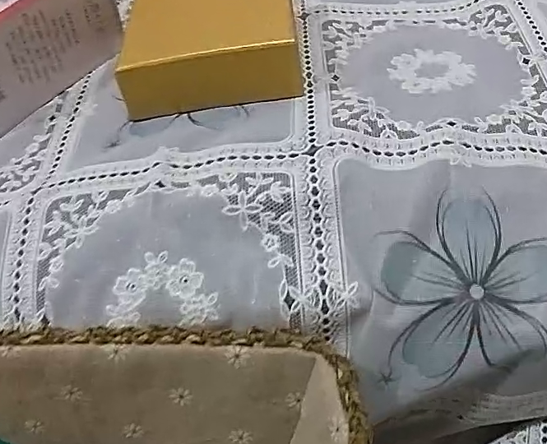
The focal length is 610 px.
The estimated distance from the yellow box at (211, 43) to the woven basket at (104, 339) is 0.14 m.
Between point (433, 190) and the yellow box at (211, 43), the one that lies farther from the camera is the yellow box at (211, 43).
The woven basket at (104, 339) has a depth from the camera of 0.23 m.
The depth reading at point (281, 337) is 0.22 m.
